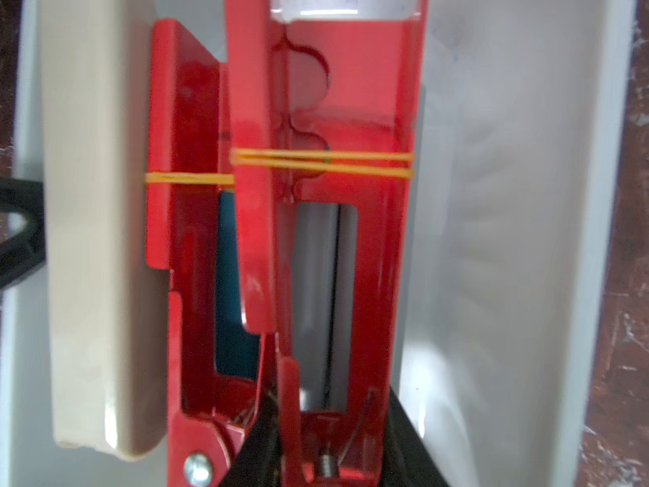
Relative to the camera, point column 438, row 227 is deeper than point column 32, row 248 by 3.8 cm.
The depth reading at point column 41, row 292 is 9.4 cm.
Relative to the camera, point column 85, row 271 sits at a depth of 8.1 cm.
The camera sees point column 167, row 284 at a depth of 8.9 cm.
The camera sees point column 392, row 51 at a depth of 6.9 cm.
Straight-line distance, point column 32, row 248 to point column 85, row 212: 2.6 cm.
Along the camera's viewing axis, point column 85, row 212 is 8.0 cm out.
